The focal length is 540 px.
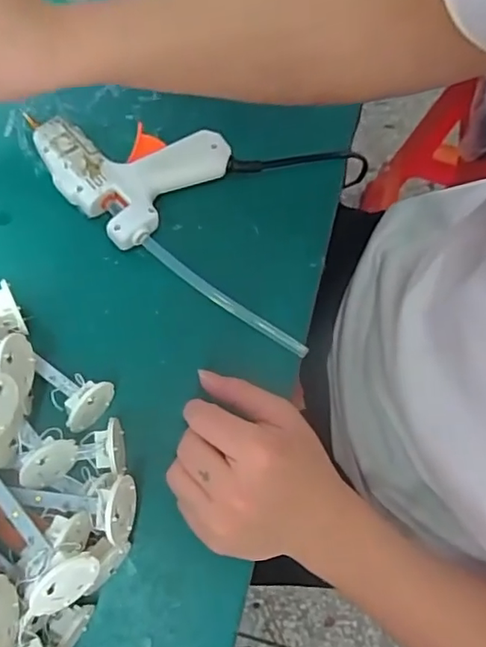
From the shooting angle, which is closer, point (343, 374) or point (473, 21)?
point (473, 21)

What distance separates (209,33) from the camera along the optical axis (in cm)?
36.0

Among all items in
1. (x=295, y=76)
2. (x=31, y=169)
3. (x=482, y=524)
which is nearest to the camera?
(x=482, y=524)

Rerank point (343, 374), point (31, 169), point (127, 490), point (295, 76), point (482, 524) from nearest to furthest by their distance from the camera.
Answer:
1. point (127, 490)
2. point (482, 524)
3. point (295, 76)
4. point (31, 169)
5. point (343, 374)

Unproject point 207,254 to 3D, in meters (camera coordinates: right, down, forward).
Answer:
(-0.030, -0.048, 0.416)

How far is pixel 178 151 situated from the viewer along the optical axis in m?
0.413

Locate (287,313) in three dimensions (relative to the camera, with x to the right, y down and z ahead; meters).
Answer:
(0.028, -0.003, 0.403)

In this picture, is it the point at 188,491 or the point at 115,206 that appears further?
the point at 115,206

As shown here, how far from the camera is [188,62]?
36.7cm

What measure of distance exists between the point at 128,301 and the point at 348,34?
214 millimetres

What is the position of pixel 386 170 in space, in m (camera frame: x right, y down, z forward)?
(0.302, -0.320, 1.291)

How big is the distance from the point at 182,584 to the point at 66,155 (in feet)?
1.007

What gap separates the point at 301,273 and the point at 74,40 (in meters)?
0.212

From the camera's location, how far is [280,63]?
0.367 m

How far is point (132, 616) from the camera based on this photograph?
0.315 meters

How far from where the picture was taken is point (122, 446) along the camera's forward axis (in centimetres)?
34.2

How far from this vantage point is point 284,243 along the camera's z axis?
0.428 meters

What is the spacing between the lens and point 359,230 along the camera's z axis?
2.087ft

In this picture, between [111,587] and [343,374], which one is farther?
[343,374]

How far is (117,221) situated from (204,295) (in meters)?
0.080

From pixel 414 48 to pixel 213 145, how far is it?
0.142 meters

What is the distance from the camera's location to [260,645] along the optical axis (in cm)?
97.9

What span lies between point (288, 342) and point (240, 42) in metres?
0.191
